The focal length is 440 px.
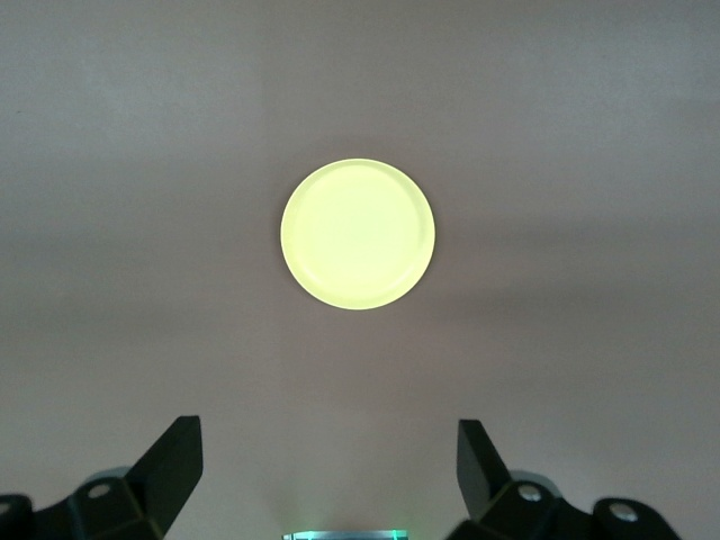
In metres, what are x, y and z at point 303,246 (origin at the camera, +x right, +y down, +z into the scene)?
(-0.074, -0.031, 0.543)

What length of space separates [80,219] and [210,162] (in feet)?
0.591

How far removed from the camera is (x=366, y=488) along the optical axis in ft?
2.119

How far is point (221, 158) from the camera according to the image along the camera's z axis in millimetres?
514

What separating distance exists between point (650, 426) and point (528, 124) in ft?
1.538

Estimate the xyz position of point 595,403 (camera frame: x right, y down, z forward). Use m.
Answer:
(0.329, 0.186, 0.611)

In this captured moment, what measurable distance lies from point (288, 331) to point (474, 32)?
1.383 feet

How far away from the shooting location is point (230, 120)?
1.650 feet

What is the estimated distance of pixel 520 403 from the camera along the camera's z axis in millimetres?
610

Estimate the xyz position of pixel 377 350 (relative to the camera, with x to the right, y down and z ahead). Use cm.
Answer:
(2.0, 10.6, 58.5)

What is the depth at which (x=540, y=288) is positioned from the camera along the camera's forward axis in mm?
564

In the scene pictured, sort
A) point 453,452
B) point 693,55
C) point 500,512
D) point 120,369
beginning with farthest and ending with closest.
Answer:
point 453,452 → point 120,369 → point 693,55 → point 500,512

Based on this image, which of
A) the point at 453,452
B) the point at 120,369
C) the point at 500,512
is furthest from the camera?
the point at 453,452

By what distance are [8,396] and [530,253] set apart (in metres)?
0.729

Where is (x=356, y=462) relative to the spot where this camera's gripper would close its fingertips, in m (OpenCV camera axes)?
(0.001, 0.219, 0.469)

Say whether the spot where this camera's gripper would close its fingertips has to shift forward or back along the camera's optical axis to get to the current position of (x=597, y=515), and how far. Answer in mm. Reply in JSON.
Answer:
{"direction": "back", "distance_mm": 67}

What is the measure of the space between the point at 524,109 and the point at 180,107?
39.9 cm

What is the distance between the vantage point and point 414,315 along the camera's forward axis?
572 mm

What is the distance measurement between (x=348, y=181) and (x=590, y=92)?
0.299 metres

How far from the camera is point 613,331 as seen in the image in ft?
1.908

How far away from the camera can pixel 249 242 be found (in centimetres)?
54.2

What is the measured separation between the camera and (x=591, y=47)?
48.7 cm

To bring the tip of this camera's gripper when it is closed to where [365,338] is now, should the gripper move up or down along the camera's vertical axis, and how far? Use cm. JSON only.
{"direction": "down", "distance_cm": 2.8}

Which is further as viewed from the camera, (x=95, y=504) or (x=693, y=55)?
(x=693, y=55)

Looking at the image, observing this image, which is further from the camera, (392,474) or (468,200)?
(392,474)

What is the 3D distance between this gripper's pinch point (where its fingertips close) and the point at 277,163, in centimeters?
41.0

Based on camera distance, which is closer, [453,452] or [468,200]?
[468,200]
